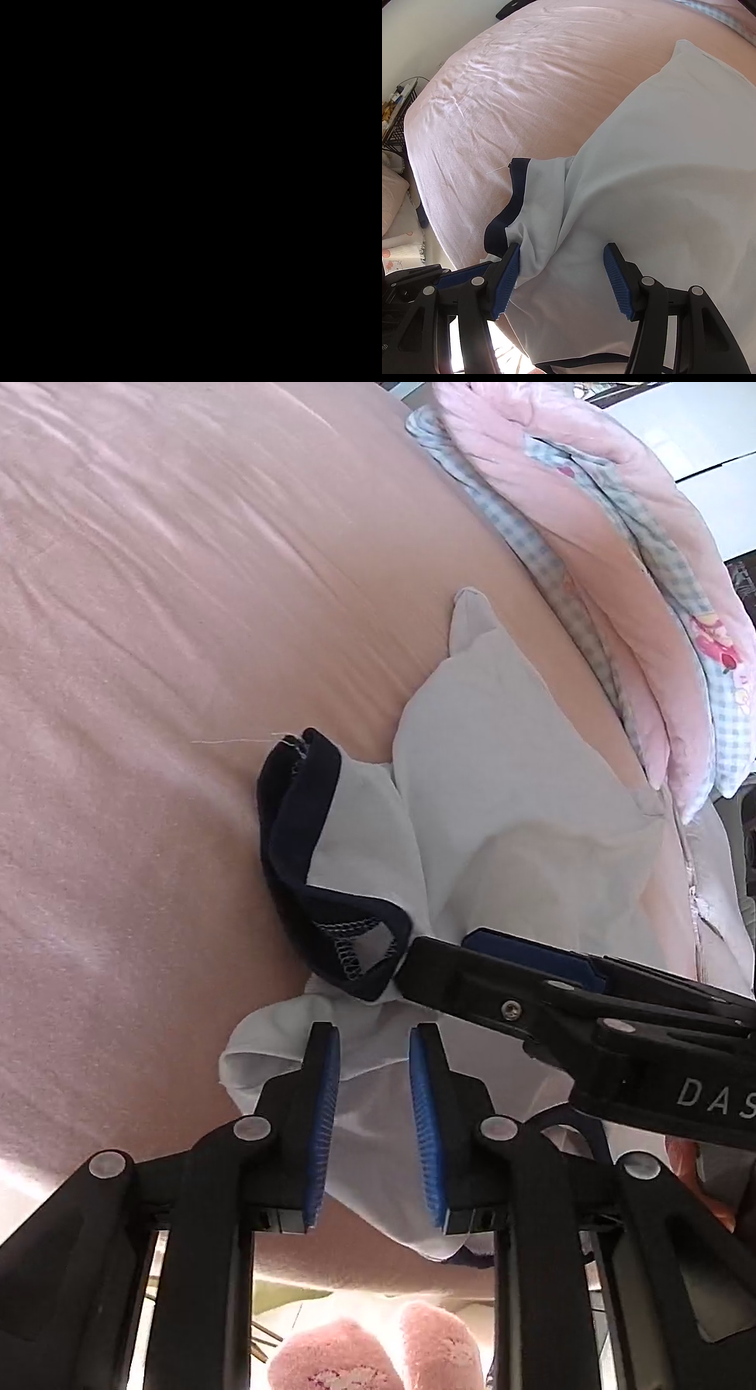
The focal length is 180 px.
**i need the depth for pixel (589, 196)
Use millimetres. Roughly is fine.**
121

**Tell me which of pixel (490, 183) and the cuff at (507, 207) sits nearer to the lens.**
cuff at (507, 207)

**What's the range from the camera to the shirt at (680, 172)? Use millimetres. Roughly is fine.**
109

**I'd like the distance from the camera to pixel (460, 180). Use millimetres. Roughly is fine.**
193

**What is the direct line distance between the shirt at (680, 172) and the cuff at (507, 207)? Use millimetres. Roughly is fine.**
135

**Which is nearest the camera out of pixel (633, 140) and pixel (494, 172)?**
pixel (633, 140)

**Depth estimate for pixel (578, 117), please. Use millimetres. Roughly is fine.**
173

